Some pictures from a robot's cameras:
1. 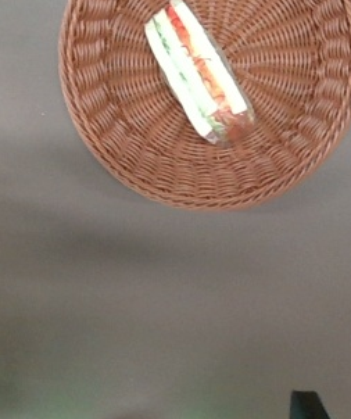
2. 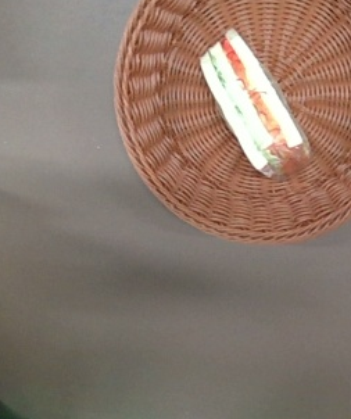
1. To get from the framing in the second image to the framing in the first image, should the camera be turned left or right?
Right
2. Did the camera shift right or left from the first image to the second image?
Left
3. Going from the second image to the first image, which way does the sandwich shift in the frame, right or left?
Left
